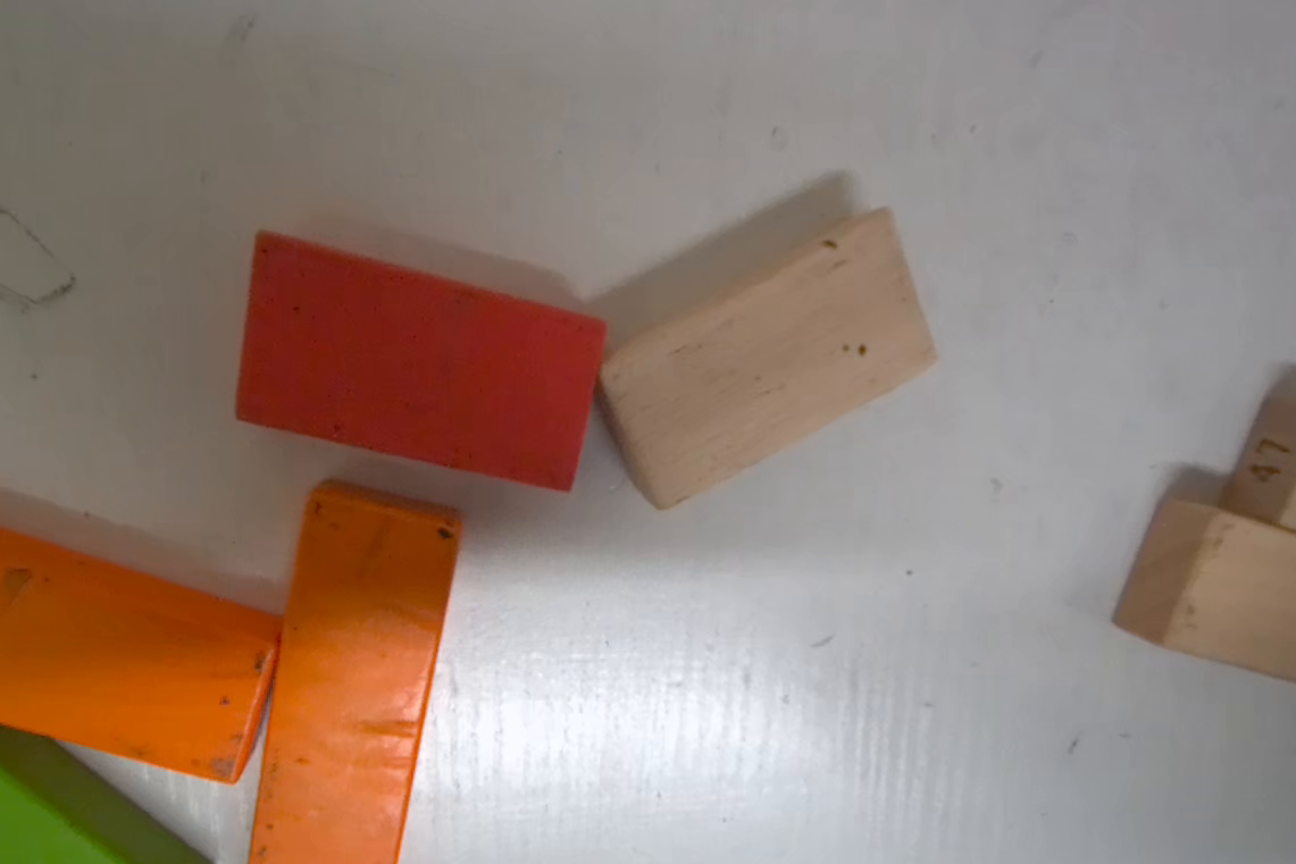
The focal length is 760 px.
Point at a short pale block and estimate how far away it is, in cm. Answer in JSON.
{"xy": [766, 359], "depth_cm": 13.7}
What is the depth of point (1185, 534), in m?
0.162
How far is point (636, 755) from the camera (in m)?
0.167
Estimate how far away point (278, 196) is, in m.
0.133
